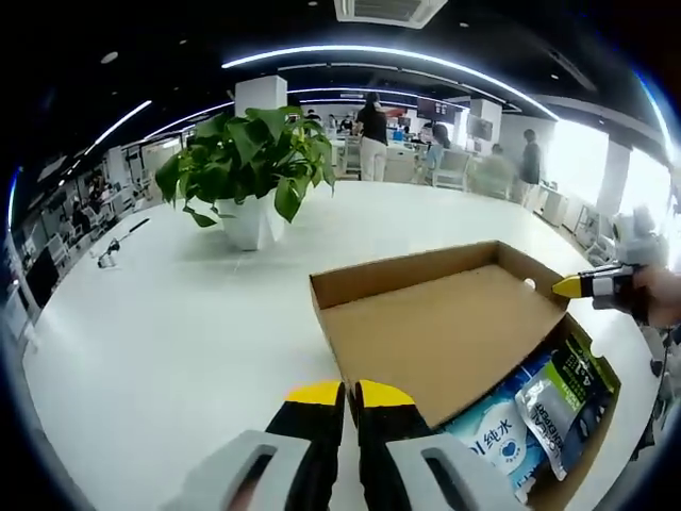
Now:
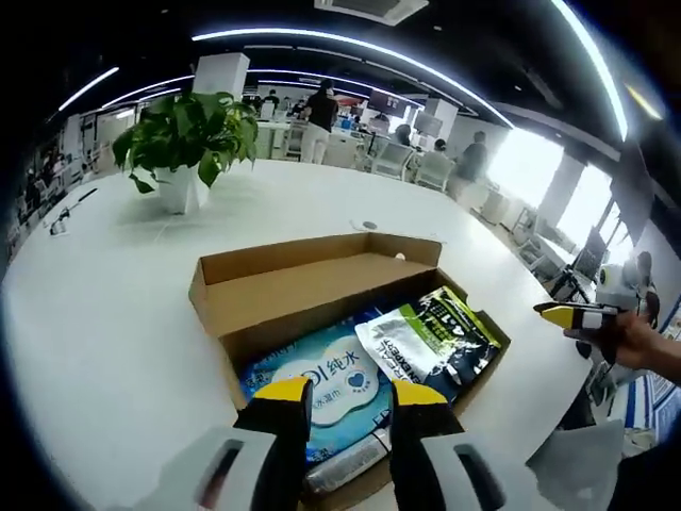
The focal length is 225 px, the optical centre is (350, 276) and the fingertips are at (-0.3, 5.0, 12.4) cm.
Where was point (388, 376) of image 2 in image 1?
[540, 443]
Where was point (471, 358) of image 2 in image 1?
[595, 408]
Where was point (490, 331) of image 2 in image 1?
[607, 377]
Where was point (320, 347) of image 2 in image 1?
[476, 419]
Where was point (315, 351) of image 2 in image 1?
[471, 425]
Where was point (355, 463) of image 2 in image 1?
out of view
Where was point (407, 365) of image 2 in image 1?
[553, 428]
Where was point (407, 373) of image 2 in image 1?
[552, 436]
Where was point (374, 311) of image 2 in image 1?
[523, 373]
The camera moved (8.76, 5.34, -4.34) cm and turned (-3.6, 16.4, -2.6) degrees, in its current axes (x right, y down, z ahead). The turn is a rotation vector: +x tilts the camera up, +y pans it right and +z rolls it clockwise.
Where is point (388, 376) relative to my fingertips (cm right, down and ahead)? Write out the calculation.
Match in image 1: (540, 443)
Lens distortion: too large to triangulate
Depth ≈ 18.8 cm
Right of the camera ≈ 3.5 cm
Down from the camera ≈ 9.0 cm
From the fingertips = (right, down, depth) - fingertips = (3.5, 9.0, 18.8) - (-0.3, 5.0, 12.4) = (3.8, 4.0, 6.4) cm
Would the fingertips close on that exact spot? no
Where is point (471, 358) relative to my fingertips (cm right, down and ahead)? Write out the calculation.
Match in image 1: (595, 408)
Lens distortion: too large to triangulate
Depth ≈ 21.4 cm
Right of the camera ≈ 13.6 cm
Down from the camera ≈ 9.1 cm
From the fingertips = (right, down, depth) - fingertips = (13.6, 9.1, 21.4) - (-0.3, 5.0, 12.4) = (13.9, 4.1, 9.0) cm
Would the fingertips close on that exact spot? no
